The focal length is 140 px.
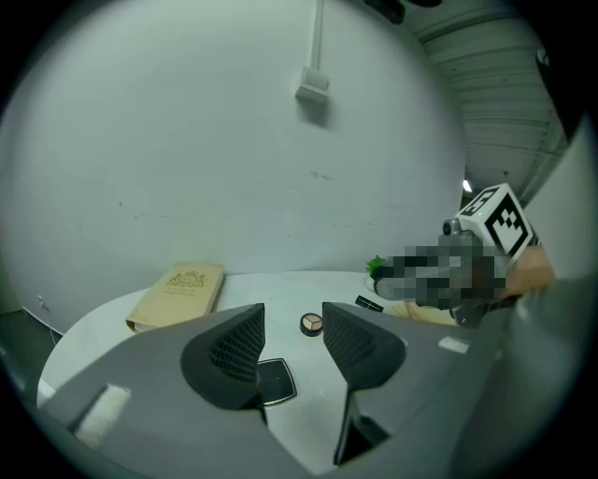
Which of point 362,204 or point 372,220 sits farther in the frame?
point 372,220

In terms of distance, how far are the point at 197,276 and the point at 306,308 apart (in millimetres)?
282

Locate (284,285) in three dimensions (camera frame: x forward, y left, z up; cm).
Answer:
(39.7, 3.2, -14.1)

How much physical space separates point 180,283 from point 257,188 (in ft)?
1.001

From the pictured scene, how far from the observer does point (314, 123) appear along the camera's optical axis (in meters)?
0.344

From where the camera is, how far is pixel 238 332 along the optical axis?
0.218ft

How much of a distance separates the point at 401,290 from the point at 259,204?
0.361 meters

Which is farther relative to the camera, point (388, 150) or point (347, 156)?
point (388, 150)

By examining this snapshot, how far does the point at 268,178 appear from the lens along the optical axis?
360 millimetres

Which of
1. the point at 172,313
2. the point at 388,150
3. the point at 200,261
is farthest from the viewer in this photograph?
the point at 388,150

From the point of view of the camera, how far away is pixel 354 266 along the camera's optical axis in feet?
1.914

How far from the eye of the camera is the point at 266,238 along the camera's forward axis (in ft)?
1.356

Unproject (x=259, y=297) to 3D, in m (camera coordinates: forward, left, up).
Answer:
(0.336, 0.092, -0.154)

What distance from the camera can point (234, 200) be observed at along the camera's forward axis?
0.350 metres

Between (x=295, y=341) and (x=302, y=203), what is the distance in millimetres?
352

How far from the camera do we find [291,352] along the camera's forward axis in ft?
0.694

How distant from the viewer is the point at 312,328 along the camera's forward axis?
9.72 inches
